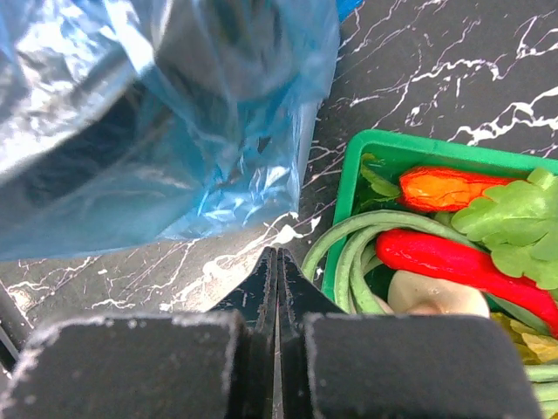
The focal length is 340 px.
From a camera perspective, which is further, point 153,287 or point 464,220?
point 153,287

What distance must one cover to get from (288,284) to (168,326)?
2.72 inches

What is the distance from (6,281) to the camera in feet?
1.10

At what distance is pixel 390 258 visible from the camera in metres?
0.26

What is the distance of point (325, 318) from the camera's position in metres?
0.04

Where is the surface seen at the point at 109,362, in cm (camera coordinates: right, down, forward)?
(-1.6, 1.4, 3.2)

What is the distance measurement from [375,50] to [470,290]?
22.7 cm

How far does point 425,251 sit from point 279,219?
5.12 inches

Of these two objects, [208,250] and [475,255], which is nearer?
[475,255]

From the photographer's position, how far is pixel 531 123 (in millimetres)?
310

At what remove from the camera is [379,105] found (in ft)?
1.04

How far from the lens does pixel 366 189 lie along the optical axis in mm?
291

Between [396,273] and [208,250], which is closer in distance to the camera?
[396,273]

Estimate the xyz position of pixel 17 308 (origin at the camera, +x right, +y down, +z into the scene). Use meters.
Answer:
(-0.264, 0.095, 0.335)

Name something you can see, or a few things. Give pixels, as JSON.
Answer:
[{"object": "bag", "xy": [166, 131]}]

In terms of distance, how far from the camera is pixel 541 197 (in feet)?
0.81

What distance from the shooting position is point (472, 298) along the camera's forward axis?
9.95 inches

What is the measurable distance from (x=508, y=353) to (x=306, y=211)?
0.941 ft
